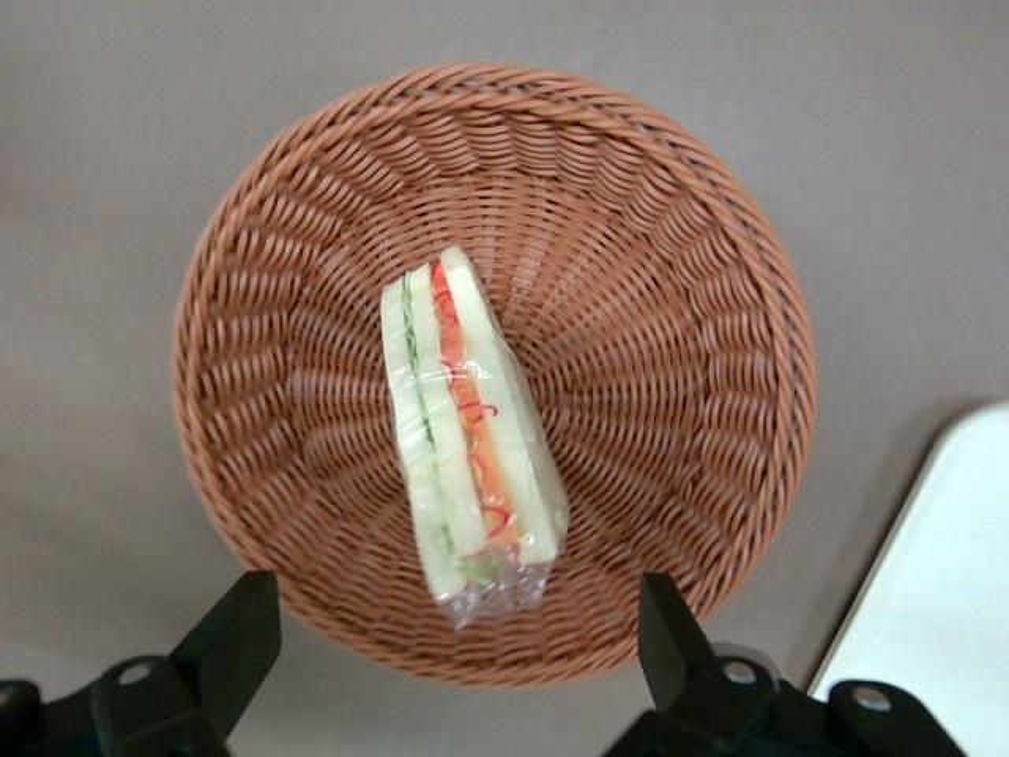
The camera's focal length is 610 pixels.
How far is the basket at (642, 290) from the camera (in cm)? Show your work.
Actual size ≈ 28.7 cm
Opposite edges: (268, 148), (719, 600)
Size in pixels = sqrt((719 - 268)^2 + (600 - 148)^2) = 639 px
Depth = focal length * actual size / size in pixels = 610 * 28.7 / 639 = 27.4 cm
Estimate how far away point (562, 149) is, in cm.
26.5
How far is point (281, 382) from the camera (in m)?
0.324
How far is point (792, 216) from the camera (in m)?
0.299
